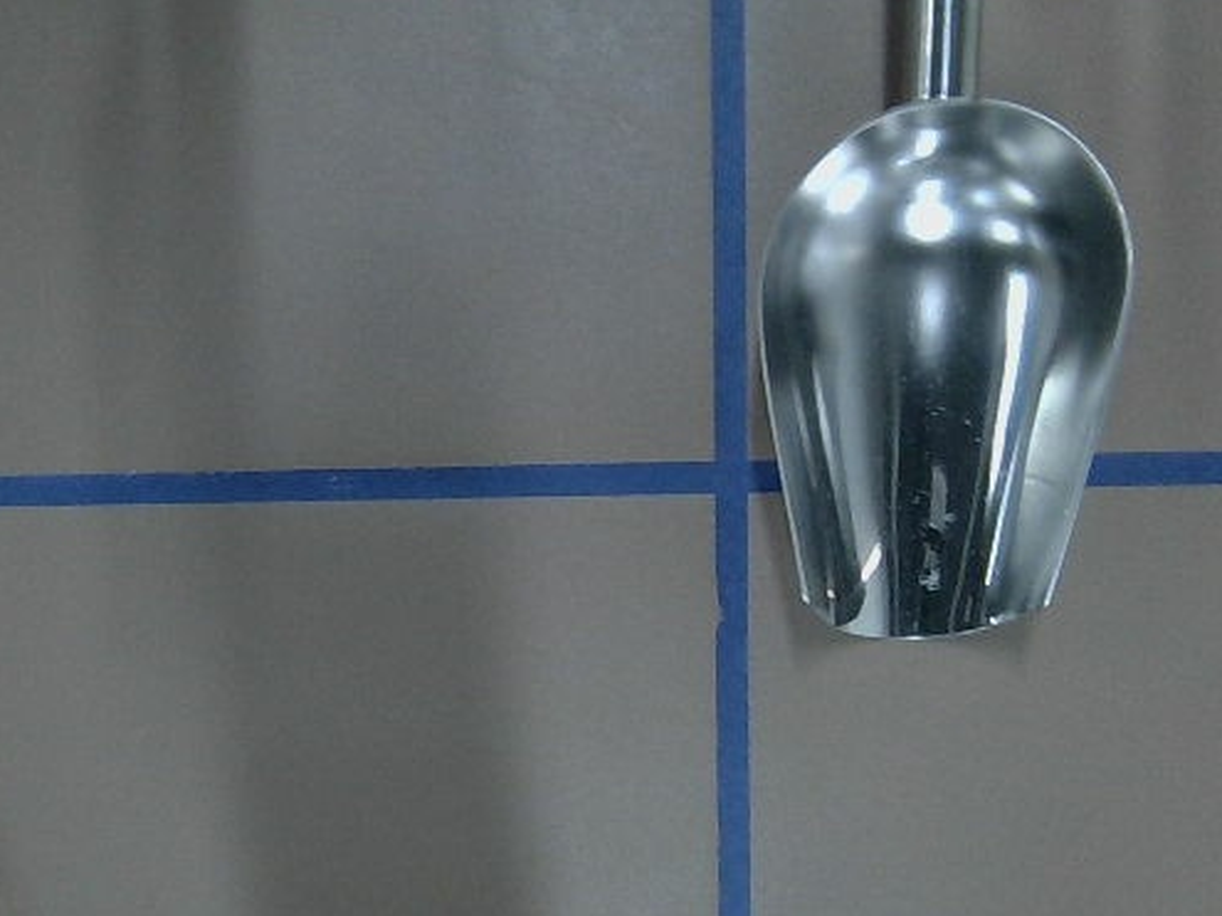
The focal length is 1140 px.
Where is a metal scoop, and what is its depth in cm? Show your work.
Position in the image: (944, 277)
Endpoints: (765, 309), (1122, 322)
Size in pixels = sqrt((1122 - 765)**2 + (322 - 309)**2) = 357 px
Physical size ~ 10.0 cm
Distance = focal length * physical size / size in pixels = 1140 * 10.0 / 357 = 31.9 cm
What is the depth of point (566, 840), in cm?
36.0
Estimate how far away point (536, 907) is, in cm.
36.2
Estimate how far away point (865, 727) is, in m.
0.35
